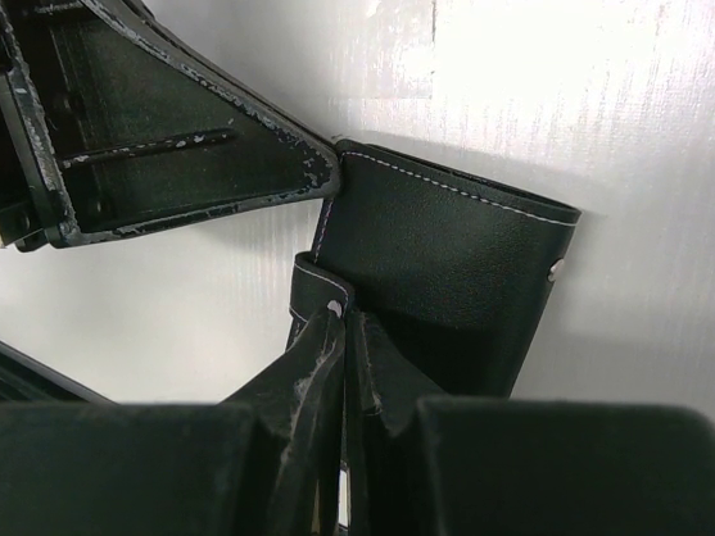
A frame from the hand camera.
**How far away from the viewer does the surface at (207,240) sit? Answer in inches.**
8.6 inches.

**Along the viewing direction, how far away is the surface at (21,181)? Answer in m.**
0.136 metres.

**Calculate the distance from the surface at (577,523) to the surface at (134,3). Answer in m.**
0.172 metres.

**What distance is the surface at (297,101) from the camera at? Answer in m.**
0.179 metres.

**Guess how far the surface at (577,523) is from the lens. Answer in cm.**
3.0 centimetres.

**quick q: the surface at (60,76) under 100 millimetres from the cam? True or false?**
False.

